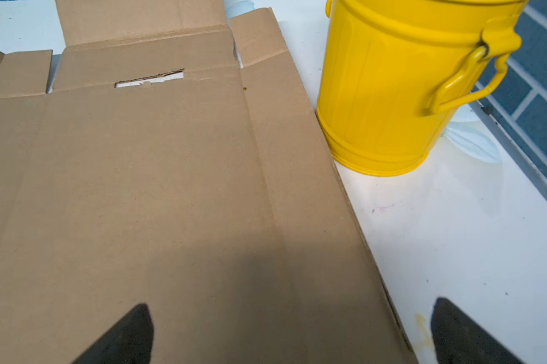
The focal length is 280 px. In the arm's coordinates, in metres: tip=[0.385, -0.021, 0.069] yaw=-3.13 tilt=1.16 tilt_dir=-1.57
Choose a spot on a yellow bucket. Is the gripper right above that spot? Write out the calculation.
Yellow bucket: at (400, 75)
Going straight down, the gripper lands at: (283, 342)
Error right in the picture ≈ 0.057 m
Error up in the picture ≈ 0.095 m
Picture right, in the arm's axes = (cos(yaw), sin(yaw)) = (cos(-3.13), sin(-3.13)) = (-1.000, -0.012)
Picture up, in the arm's axes = (-sin(yaw), cos(yaw)) = (0.012, -1.000)
Move = error right * picture right + error up * picture up = 0.057 * (-1.000, -0.012) + 0.095 * (0.012, -1.000) = (-0.056, -0.096) m
Goal = tip + move = (0.385, -0.021) + (-0.056, -0.096) = (0.329, -0.117) m
Distance to move = sqrt((-0.056)^2 + (-0.096)^2) = 0.111 m
Lined up (within 0.02 m)? 0.111 >= 0.02, so no
